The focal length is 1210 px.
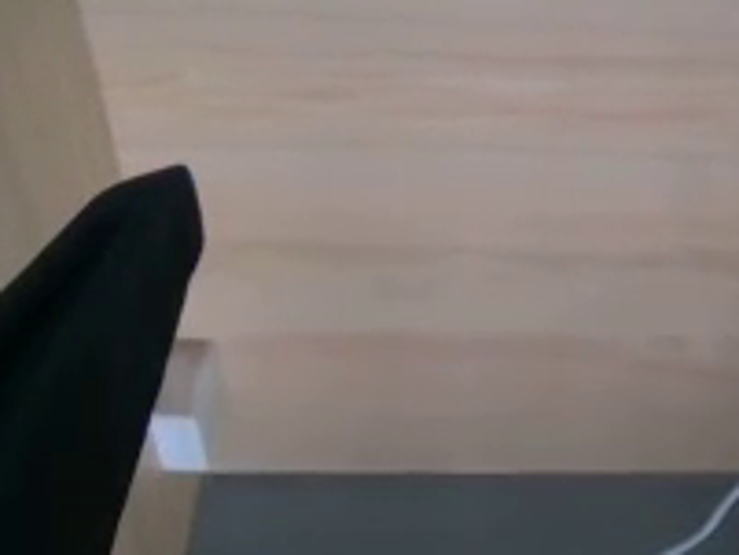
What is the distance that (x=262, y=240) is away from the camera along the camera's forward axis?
0.96 metres

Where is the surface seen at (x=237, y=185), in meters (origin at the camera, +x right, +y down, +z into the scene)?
(-0.094, -0.067, 0.924)

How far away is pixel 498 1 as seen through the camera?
787 millimetres

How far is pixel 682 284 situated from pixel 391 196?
0.26 meters

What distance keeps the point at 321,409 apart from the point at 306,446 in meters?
0.06

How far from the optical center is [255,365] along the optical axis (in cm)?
108.6

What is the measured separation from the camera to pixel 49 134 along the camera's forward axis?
0.76 meters

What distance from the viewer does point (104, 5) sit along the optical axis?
80.7 centimetres

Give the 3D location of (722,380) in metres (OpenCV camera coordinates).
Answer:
(0.322, 0.097, 1.073)

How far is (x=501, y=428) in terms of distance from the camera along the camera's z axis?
1.14 meters

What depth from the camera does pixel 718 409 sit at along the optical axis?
3.631 ft

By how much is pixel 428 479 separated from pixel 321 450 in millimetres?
107

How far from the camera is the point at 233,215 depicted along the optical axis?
0.95m

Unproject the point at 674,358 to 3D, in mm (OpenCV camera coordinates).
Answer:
(272, 75, 1053)

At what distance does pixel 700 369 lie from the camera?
106.5 cm
